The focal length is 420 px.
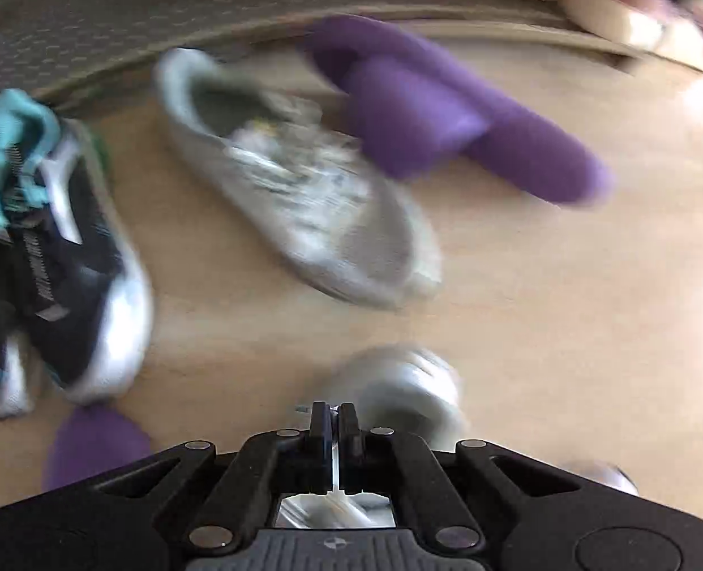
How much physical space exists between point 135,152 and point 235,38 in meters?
0.135

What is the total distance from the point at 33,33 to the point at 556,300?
24.22 inches

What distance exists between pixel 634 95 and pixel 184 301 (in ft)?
1.802

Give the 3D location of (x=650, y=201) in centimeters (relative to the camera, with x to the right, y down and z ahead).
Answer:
(32.3, -9.5, 36.3)

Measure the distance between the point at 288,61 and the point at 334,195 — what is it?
6.59 inches

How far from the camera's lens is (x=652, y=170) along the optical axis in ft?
1.221

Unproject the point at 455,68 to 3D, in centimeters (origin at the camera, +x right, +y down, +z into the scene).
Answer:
(7.4, -15.5, 26.3)

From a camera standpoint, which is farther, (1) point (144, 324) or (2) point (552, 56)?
(2) point (552, 56)

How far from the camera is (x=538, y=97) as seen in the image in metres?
0.374

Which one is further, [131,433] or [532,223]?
[532,223]

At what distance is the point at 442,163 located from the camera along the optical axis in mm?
348

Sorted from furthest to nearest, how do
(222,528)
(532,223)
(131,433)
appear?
(532,223) > (131,433) > (222,528)

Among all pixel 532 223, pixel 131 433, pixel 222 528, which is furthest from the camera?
pixel 532 223

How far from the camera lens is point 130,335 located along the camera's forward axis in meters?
0.270

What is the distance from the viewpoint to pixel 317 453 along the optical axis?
8.8 centimetres

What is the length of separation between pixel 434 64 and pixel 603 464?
1.174 feet

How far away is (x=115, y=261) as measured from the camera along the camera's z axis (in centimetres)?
27.6

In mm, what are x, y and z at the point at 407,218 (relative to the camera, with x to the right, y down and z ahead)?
(39, -47, 287)

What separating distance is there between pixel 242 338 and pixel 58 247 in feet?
0.514

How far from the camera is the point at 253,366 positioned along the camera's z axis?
0.303m

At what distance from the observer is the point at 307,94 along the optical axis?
0.343 meters

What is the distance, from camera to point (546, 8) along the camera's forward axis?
304 millimetres
